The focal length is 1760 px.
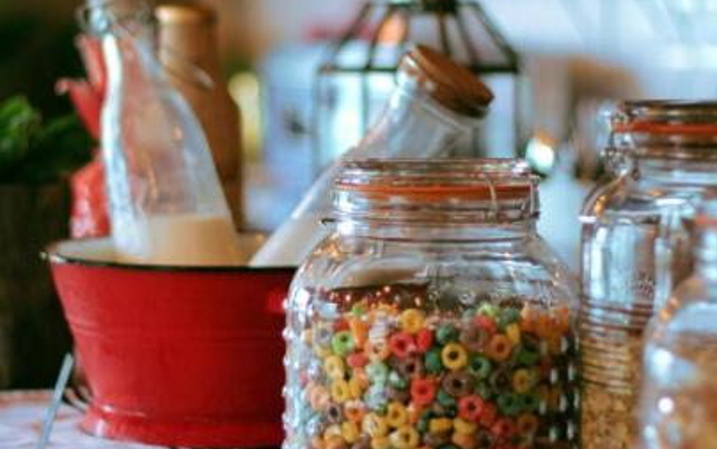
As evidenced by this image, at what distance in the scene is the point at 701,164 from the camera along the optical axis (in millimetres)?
882

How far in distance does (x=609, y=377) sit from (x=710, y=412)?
7.2 inches

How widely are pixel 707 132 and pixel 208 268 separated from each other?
390 millimetres

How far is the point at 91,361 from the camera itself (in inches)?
49.0

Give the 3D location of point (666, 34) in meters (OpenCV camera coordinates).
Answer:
(0.72, -0.44, 4.13)

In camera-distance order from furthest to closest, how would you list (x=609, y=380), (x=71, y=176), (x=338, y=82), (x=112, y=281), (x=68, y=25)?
1. (x=68, y=25)
2. (x=338, y=82)
3. (x=71, y=176)
4. (x=112, y=281)
5. (x=609, y=380)

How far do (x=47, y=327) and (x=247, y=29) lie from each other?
173 inches

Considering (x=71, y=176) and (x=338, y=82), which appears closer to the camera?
(x=71, y=176)

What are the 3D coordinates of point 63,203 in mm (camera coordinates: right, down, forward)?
(-254, -18, 1513)

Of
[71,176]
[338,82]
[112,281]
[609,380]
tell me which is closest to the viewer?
[609,380]

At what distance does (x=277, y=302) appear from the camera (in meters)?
1.16

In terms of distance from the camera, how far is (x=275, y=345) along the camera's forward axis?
1.18m

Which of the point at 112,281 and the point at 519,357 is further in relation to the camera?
the point at 112,281

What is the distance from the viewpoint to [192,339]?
1174 mm

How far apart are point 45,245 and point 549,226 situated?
710 mm

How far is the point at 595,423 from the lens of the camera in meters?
0.92

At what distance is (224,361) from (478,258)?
0.27 meters

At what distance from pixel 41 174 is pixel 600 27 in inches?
117

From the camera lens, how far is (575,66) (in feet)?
14.3

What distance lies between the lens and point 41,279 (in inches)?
57.7

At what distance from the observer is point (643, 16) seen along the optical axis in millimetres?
4199

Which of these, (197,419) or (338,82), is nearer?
(197,419)

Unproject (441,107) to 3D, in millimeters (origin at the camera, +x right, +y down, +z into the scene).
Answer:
(52, -74, 1109)
